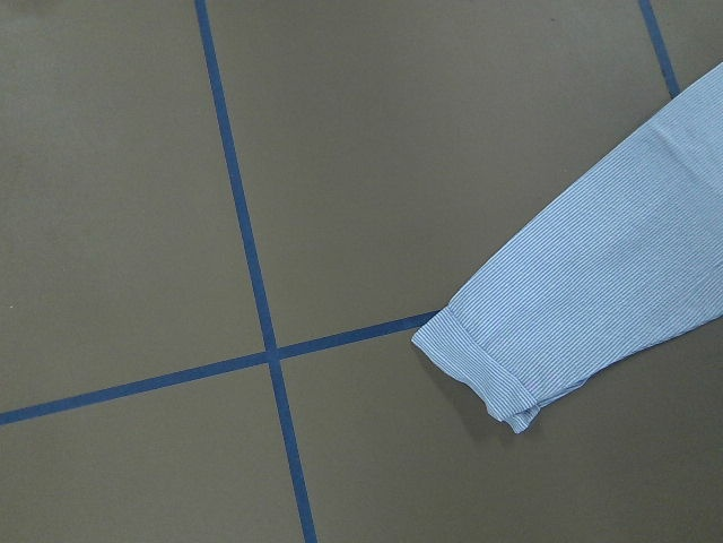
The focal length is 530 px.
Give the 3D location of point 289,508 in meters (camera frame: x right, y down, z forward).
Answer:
(-0.059, 0.192, 0.431)

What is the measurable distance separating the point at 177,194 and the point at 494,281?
0.942ft

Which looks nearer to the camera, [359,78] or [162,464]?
[162,464]

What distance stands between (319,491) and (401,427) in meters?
0.086

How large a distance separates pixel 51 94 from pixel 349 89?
27.6cm

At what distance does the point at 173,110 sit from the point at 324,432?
0.317 metres

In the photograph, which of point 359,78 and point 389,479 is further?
point 359,78

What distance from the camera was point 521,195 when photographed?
1.506 ft

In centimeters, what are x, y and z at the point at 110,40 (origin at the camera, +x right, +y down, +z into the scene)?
(-23.5, -21.9, 49.0)

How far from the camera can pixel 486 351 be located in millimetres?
437

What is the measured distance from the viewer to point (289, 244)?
0.459m

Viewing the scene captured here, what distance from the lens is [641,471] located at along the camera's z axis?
42.5 cm

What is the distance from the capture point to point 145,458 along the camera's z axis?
1.442 ft

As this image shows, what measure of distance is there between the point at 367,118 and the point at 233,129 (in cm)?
12.2

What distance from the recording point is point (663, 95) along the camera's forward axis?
0.467m

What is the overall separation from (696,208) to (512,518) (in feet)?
0.999

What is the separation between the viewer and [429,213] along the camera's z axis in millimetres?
459

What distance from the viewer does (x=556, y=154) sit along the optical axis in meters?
0.462

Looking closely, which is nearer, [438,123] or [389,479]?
[389,479]

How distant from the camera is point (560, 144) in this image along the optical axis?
1.520ft

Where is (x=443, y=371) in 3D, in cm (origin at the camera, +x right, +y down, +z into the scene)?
(6.8, 8.1, 44.1)
